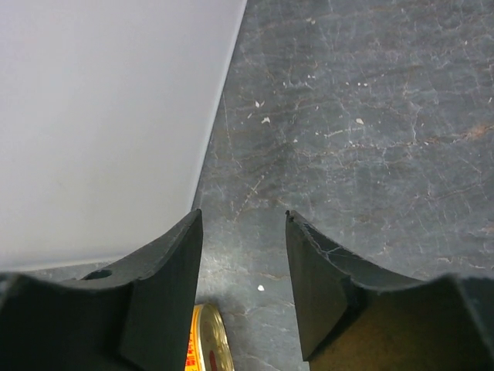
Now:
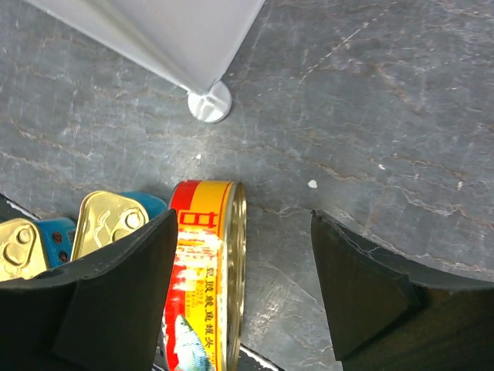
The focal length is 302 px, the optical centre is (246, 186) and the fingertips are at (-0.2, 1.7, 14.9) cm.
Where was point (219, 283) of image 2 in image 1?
out of view
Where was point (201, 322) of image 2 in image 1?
out of view
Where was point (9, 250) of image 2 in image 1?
out of view
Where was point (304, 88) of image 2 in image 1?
[237, 225]
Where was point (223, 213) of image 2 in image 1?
[195, 331]
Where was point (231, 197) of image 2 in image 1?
[199, 317]
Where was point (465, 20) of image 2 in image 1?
[320, 158]
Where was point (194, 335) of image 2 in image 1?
out of view
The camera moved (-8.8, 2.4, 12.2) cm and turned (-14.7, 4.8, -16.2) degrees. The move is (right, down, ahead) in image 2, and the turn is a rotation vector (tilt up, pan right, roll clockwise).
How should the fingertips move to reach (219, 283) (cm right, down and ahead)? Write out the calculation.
Match in image 1: out of view, so can't triangulate
Estimated depth: about 18.8 cm
Right of the camera = (x - centre x) * depth / focal length = (219 - 246) * 18.8 / 302 = -1.7 cm
Down from the camera = (y - centre y) * depth / focal length = (283 - 186) * 18.8 / 302 = 6.0 cm
Offset = (right, down, depth) - fingertips = (-1.7, 6.0, 18.8) - (-0.2, 1.7, 14.9) = (-1.5, 4.3, 3.9) cm
Between the fingers? no
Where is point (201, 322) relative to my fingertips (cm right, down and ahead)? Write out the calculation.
Match in image 1: out of view, so can't triangulate
Estimated depth: about 19.2 cm
Right of the camera = (x - centre x) * depth / focal length = (201 - 246) * 19.2 / 302 = -2.9 cm
Down from the camera = (y - centre y) * depth / focal length = (322 - 186) * 19.2 / 302 = 8.6 cm
Offset = (right, down, depth) - fingertips = (-2.9, 8.6, 19.2) - (-0.2, 1.7, 14.9) = (-2.7, 6.9, 4.3) cm
Between the fingers? no
